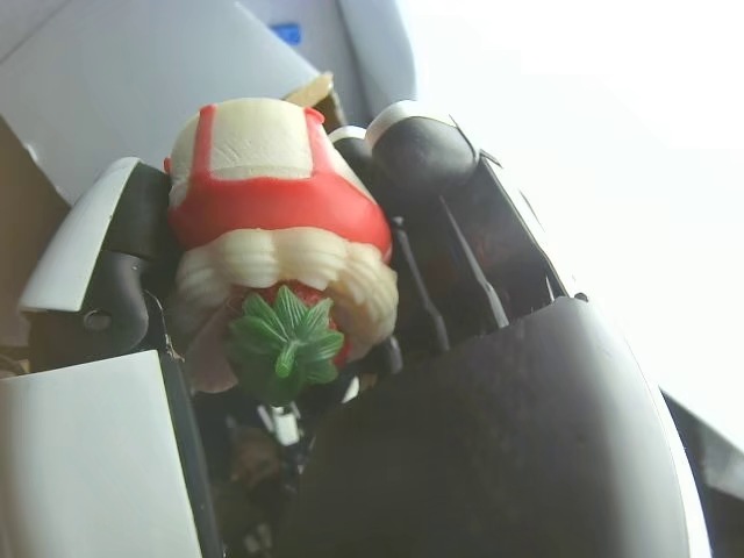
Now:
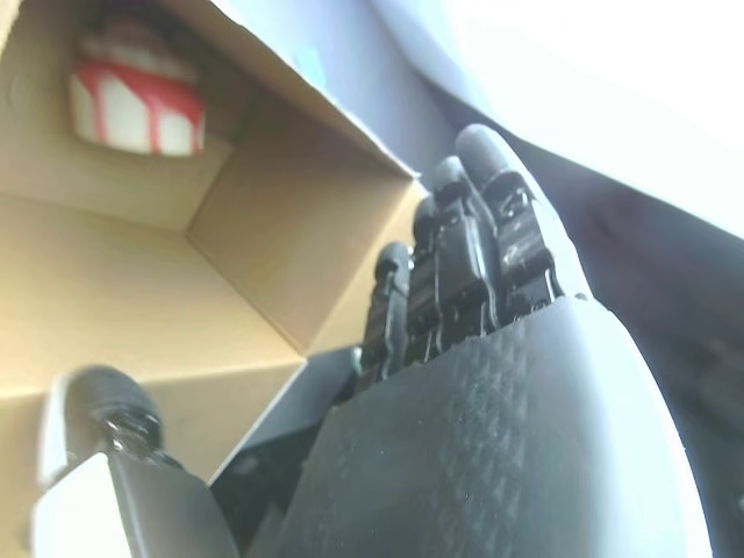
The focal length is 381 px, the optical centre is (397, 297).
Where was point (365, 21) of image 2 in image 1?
[355, 79]
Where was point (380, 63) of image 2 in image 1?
[355, 108]
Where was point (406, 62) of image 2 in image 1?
[372, 111]
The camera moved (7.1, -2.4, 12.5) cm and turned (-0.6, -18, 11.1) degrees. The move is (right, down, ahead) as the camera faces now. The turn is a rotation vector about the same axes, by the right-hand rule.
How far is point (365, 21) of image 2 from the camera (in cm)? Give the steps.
In image 1: (355, 79)
Lens distortion: small
With the camera's turn undone = (355, 79) rotated by (0.6, 18, -11.1) degrees = (433, 75)
Parallax in x = 433 - 365 = 68 px
Pixels from centre = 433 - 397 = 36 px
Depth = (focal length * move right - pixels from centre * move ahead) / parallax = (381 * 7.1 - 36 * 12.5) / 68 = (2705.1 - 450) / 68 = 2255.1 / 68 = 33.2 cm
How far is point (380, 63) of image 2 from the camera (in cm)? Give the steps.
In image 1: (355, 108)
Lens distortion: small
With the camera's turn undone = (355, 108) rotated by (0.6, 18, -11.1) degrees = (439, 103)
Parallax in x = 439 - 380 = 59 px
Pixels from centre = 439 - 397 = 42 px
Depth = (focal length * move right - pixels from centre * move ahead) / parallax = (381 * 7.1 - 42 * 12.5) / 59 = (2705.1 - 525) / 59 = 2180.1 / 59 = 37.0 cm
